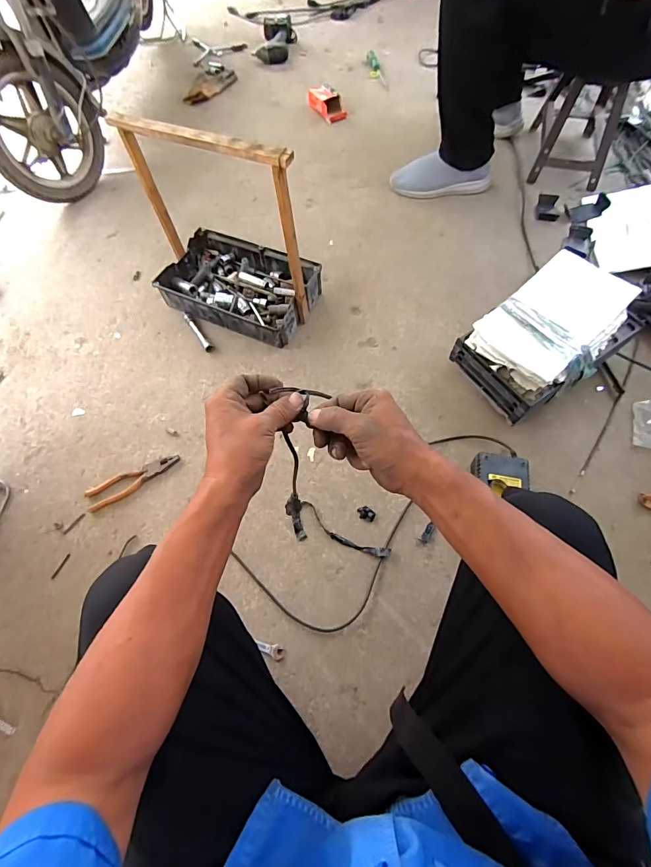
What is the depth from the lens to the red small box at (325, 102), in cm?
127.0
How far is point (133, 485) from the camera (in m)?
0.777
